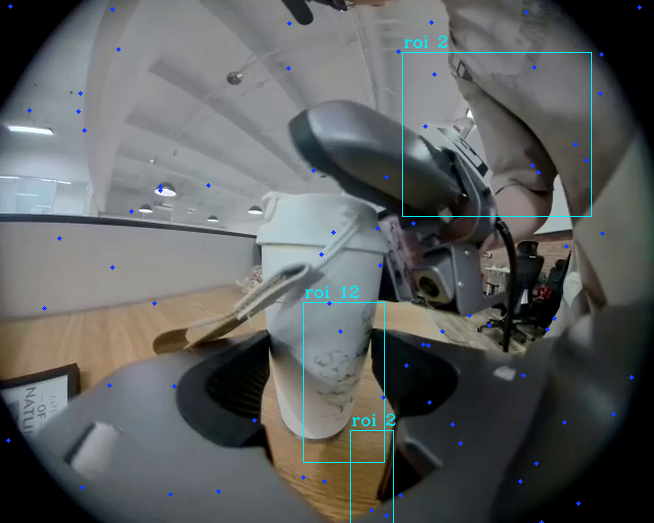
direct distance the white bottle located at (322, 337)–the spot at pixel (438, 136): 4.33 m
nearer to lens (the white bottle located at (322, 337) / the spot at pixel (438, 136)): the white bottle located at (322, 337)
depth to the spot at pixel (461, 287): 0.08 m
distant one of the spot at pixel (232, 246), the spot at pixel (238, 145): the spot at pixel (238, 145)
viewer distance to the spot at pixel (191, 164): 3.56 m
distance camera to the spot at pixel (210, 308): 0.38 m
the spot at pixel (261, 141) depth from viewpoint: 3.22 m
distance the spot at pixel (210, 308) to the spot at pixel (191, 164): 5.91 m
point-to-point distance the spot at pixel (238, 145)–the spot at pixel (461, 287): 5.17 m
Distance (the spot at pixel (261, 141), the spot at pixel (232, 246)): 4.04 m
